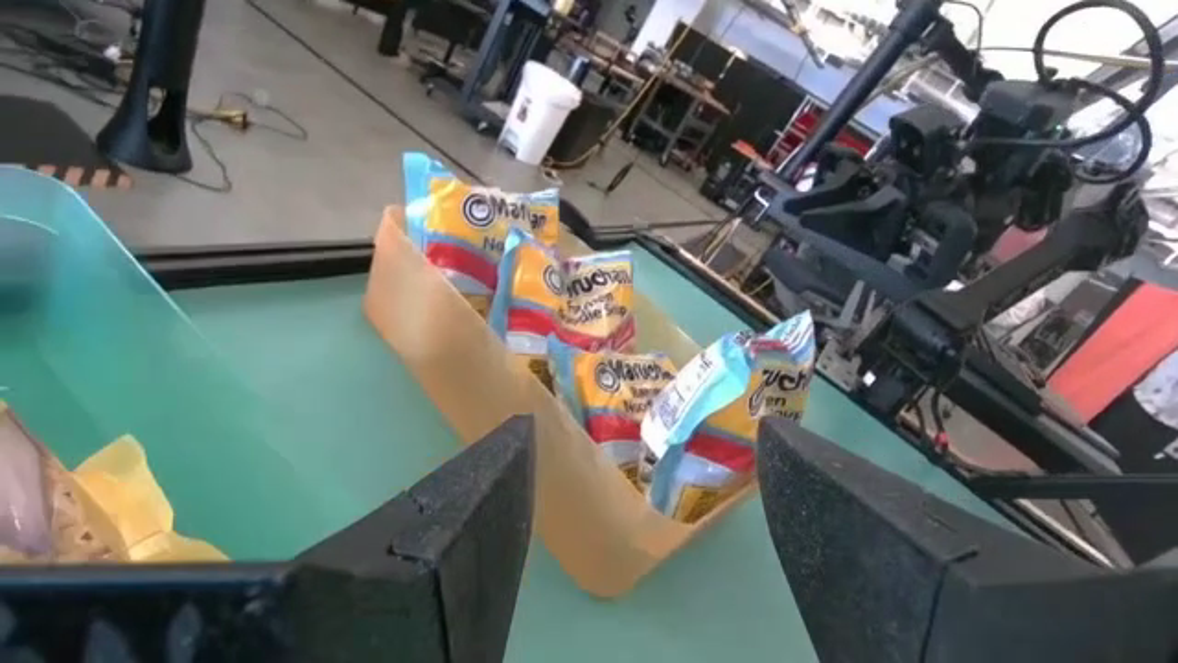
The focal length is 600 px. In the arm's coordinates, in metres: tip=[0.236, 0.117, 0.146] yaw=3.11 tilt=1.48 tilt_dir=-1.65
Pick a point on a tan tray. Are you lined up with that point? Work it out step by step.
Tan tray: pixel (612, 536)
Where the gripper would land if lowered straight down: below the picture
Gap right in the picture: about 0.060 m
Gap up in the picture: about 0.110 m
Picture right, in the arm's axes = (cos(yaw), sin(yaw)) = (cos(3.11), sin(3.11)) = (-1.000, 0.032)
Picture up, in the arm's axes = (-sin(yaw), cos(yaw)) = (-0.032, -1.000)
Move = gap right * picture right + gap up * picture up = 0.060 * (-1.000, 0.032) + 0.110 * (-0.032, -1.000) = (-0.064, -0.108) m
New position = tip + move = (0.236, 0.117) + (-0.064, -0.108) = (0.172, 0.009) m
Length of the move = sqrt((-0.064)^2 + (-0.108)^2) = 0.126 m
Lined up (within 0.02 m)? 0.126 >= 0.02, so no
